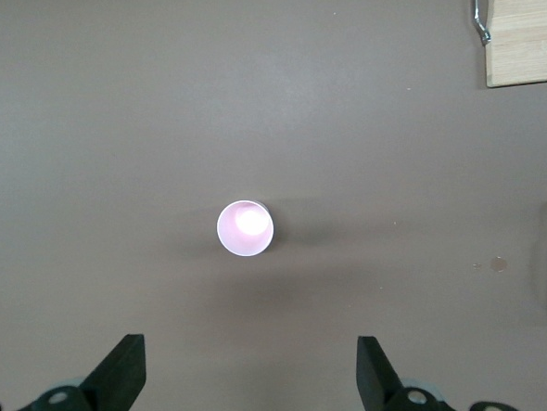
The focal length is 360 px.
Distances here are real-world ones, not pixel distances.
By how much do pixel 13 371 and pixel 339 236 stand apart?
0.612 metres

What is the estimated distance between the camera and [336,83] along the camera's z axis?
0.529 m

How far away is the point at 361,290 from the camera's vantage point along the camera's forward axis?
57.4cm

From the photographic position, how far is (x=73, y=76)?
1.789 feet

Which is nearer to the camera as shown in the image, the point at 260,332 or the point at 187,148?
the point at 187,148

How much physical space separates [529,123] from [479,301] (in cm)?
28.1

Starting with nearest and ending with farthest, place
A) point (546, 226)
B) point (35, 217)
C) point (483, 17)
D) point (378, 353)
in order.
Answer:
point (378, 353) < point (483, 17) < point (546, 226) < point (35, 217)

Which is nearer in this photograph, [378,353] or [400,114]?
[378,353]

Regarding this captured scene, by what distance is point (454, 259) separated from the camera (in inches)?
22.02

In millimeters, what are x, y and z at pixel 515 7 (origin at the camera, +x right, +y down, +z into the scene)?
(340, -277, 500)

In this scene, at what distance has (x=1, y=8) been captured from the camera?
53.6 centimetres

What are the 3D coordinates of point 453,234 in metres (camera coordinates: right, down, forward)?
(0.280, 0.045, 0.554)

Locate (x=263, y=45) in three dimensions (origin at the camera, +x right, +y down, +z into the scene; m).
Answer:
(-0.014, -0.233, 0.526)

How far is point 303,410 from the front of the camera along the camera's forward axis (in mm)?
610

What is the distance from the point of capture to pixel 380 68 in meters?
0.523

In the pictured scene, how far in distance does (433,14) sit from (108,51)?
18.79 inches

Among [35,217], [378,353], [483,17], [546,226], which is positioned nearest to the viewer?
[378,353]

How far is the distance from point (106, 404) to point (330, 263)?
47.7 centimetres

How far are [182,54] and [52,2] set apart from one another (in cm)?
20.6

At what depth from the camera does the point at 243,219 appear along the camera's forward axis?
562 mm

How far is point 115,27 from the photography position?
53.2cm

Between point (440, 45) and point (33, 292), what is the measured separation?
752 mm
